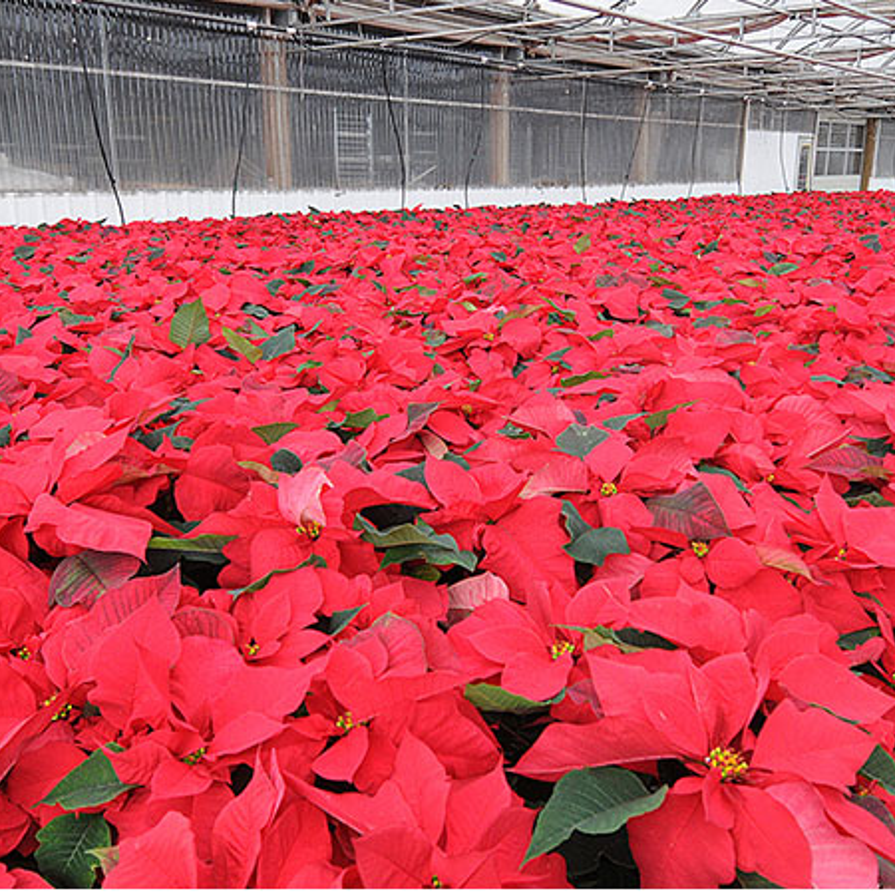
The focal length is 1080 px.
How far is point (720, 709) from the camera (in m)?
0.803
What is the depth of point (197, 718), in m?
0.813
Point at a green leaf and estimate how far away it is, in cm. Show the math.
Pixel: (591, 806)
Opposite edges: (534, 830), (665, 788)
Size in the image = √((665 − 534)² + (830 − 788)²) = 138 px
True size ≈ 10.0 cm
Depth = focal length × true size ÷ size in the image = 1080 × 10.0 ÷ 138 = 78.3 cm
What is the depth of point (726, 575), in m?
0.886
